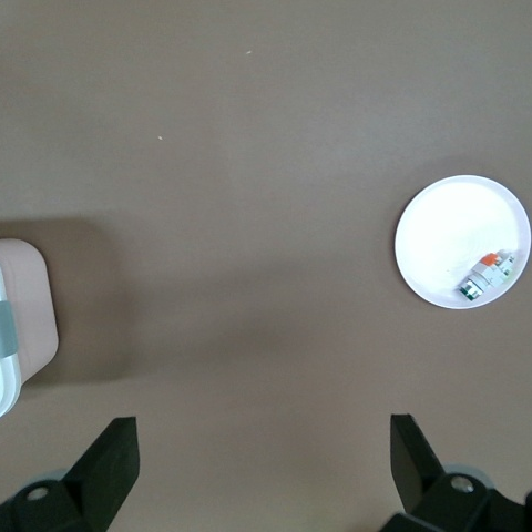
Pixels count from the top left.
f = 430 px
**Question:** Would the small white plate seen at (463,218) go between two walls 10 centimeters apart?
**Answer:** nope

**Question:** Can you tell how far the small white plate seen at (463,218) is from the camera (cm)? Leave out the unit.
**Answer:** 59.4

